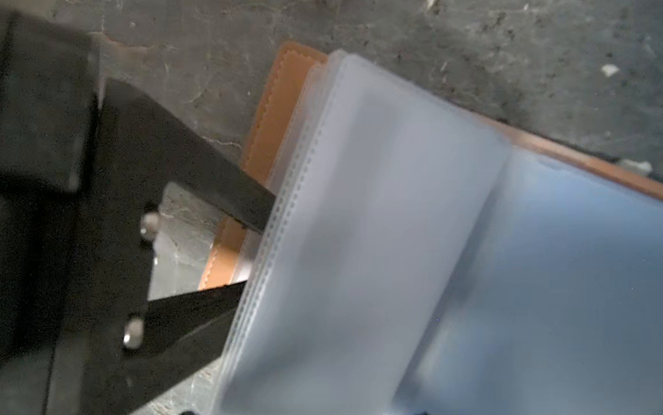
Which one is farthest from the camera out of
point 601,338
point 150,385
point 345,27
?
point 345,27

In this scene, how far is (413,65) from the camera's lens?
13.1 centimetres

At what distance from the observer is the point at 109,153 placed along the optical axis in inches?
2.71

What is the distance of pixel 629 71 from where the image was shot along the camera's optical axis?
112 millimetres

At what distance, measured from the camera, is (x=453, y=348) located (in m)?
0.121

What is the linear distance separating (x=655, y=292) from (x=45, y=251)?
145 mm

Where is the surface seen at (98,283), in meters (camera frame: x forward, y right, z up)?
(0.070, -0.044, -0.013)

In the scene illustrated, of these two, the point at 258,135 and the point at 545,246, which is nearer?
the point at 545,246

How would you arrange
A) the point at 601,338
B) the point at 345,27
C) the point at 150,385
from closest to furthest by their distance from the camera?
the point at 150,385, the point at 601,338, the point at 345,27

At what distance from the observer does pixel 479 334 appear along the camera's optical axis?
11.9cm

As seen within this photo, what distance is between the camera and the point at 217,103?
156mm

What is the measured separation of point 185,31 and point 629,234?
0.170m

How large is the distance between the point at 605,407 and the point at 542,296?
0.032 metres

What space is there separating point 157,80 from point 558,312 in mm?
171

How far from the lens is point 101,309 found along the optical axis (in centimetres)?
7.1

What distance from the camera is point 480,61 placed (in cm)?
12.4

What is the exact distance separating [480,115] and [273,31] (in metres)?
0.081

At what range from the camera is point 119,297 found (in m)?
0.074

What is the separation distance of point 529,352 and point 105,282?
0.113 m

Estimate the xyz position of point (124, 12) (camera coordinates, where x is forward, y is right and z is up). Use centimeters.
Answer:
(17.0, -9.4, 8.2)

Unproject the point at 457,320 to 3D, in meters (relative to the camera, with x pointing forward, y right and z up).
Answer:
(0.121, 0.039, -0.033)

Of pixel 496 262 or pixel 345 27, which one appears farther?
pixel 345 27

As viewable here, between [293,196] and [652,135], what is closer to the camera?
[293,196]
